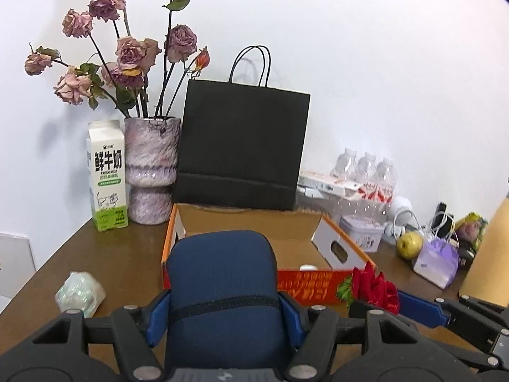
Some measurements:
[request] ok so the milk carton and the orange cardboard box, which one is further away from the camera in this shot
[reply] The orange cardboard box lies farther out.
[request] Not the length, the width: how wide is the black paper bag? Measure in centimetres.
[reply] 25.0 cm
[request] The orange cardboard box at (301, 237) to the milk carton at (105, 141), how far? Measure in centimetres.
[reply] Straight line: 47.2 cm.
[request] What's the distance from my viewpoint to the black paper bag? Measure in centimetres.
[reply] That's 52.0 cm.
